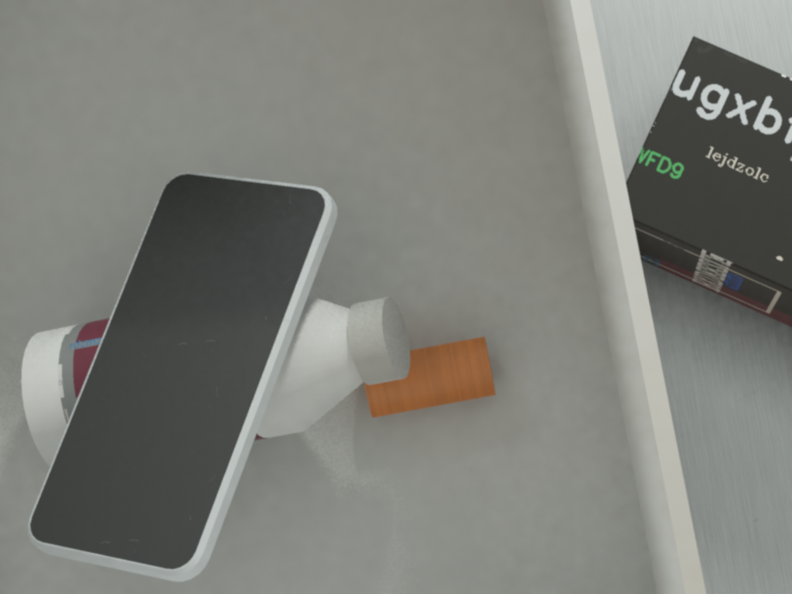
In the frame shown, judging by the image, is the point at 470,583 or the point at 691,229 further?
the point at 470,583

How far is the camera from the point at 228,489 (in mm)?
892

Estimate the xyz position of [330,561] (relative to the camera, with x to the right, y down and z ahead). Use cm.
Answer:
(-2.5, 10.0, 98.8)

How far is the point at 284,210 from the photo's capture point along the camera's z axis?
36.80 inches

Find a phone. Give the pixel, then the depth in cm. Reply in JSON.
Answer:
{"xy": [183, 375], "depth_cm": 91.8}

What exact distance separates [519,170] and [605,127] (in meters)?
0.221

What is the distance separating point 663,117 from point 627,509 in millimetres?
155

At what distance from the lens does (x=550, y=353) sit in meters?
0.993

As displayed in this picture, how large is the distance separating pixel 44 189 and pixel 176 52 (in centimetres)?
7.5

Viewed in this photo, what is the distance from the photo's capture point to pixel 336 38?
1.016 m

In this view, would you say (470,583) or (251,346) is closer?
(251,346)

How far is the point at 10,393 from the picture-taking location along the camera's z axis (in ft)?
3.296

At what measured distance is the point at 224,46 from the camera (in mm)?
1018

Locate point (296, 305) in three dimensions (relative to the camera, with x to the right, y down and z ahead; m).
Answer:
(-0.035, 0.003, 0.916)

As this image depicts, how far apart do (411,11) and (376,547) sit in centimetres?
20.9

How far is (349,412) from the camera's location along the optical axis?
99.5 cm

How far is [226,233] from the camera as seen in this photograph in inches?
37.02

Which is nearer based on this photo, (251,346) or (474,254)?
(251,346)
